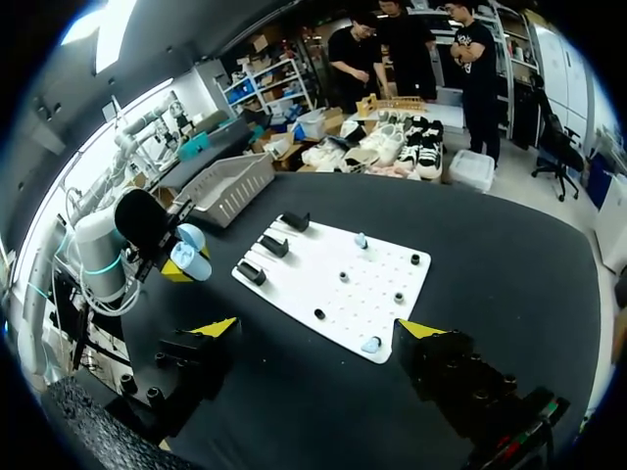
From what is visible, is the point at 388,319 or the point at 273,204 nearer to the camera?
the point at 388,319

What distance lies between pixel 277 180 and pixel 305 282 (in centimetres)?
36.5

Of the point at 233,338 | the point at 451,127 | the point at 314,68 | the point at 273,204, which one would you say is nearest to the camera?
the point at 233,338

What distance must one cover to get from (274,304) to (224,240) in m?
0.25

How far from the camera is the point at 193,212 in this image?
0.56m

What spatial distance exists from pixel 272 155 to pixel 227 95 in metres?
3.75

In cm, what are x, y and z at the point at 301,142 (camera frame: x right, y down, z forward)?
(-17.1, -106.6, 193.7)

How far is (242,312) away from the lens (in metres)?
0.30

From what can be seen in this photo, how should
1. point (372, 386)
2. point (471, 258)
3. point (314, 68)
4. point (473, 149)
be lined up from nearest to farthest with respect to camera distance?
point (372, 386), point (471, 258), point (473, 149), point (314, 68)

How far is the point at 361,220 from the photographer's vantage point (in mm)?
352

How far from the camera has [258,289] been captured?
317 millimetres

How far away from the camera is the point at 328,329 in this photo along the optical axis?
240mm

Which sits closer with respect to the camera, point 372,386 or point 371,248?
point 372,386

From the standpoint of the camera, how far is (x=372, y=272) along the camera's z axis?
0.27 meters

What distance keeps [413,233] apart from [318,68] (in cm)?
353.0

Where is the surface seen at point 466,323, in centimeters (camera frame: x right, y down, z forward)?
(17.8, 9.3, 18.8)

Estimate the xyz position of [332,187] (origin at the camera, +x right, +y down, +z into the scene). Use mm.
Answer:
(33, -129, 445)

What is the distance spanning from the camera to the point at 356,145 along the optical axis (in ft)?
3.01

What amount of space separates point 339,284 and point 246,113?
177.43 inches

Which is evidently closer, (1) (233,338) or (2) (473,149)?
(1) (233,338)

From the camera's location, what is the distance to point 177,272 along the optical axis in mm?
176

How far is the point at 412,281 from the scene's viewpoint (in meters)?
0.24
